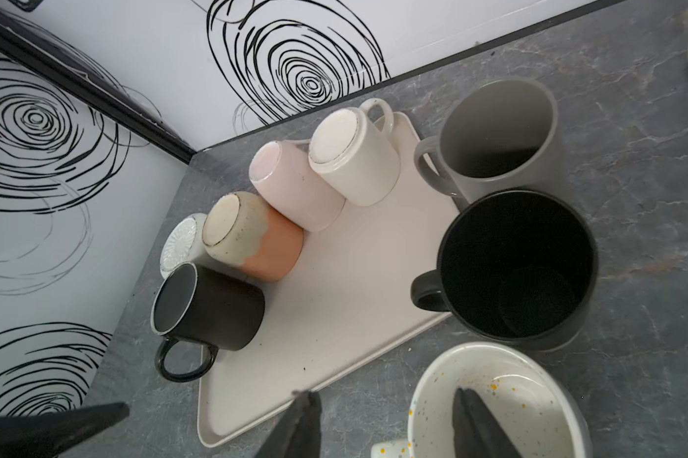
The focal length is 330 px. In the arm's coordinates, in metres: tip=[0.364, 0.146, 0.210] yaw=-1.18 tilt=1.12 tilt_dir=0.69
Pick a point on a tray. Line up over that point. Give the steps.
Tray: pixel (342, 312)
Spot straight below the gripper: (524, 426)
Offset right in the image ≈ -0.169 m
Offset up in the image ≈ 0.105 m
Image right, in the arm's axes = (cos(yaw), sin(yaw)) = (cos(-1.18), sin(-1.18)) = (0.381, -0.925)
Image up, in the arm's axes = (-sin(yaw), cos(yaw)) = (0.925, 0.381)
Move = offset right × image right + offset up × image up = -0.169 × (0.381, -0.925) + 0.105 × (0.925, 0.381) = (0.033, 0.196) m
Goal = tip + move = (0.364, 0.146) + (0.033, 0.196) = (0.397, 0.342) m
Length of the move = √(0.033² + 0.196²) = 0.199 m
Lined up already (within 0.02 m)? 0.199 ≥ 0.02, so no
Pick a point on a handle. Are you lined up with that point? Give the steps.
Handle: pixel (178, 378)
Spot straight below the gripper: (524, 426)
Offset right in the image ≈ -0.365 m
Offset up in the image ≈ 0.052 m
Image right, in the arm's axes = (cos(yaw), sin(yaw)) = (cos(-1.18), sin(-1.18)) = (0.381, -0.925)
Image up, in the arm's axes = (-sin(yaw), cos(yaw)) = (0.925, 0.381)
Move = offset right × image right + offset up × image up = -0.365 × (0.381, -0.925) + 0.052 × (0.925, 0.381) = (-0.091, 0.357) m
Goal = tip + move = (0.364, 0.146) + (-0.091, 0.357) = (0.273, 0.503) m
Length of the move = √((-0.091)² + 0.357²) = 0.368 m
Lined up (within 0.02 m)? 0.368 ≥ 0.02, so no
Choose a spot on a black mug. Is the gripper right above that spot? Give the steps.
Black mug: pixel (207, 310)
Spot straight below the gripper: (524, 426)
Offset right in the image ≈ -0.298 m
Offset up in the image ≈ 0.109 m
Image right, in the arm's axes = (cos(yaw), sin(yaw)) = (cos(-1.18), sin(-1.18)) = (0.381, -0.925)
Image up, in the arm's axes = (-sin(yaw), cos(yaw)) = (0.925, 0.381)
Move = offset right × image right + offset up × image up = -0.298 × (0.381, -0.925) + 0.109 × (0.925, 0.381) = (-0.013, 0.317) m
Goal = tip + move = (0.364, 0.146) + (-0.013, 0.317) = (0.351, 0.463) m
Length of the move = √((-0.013)² + 0.317²) = 0.317 m
Lined up (within 0.02 m)? 0.317 ≥ 0.02, so no
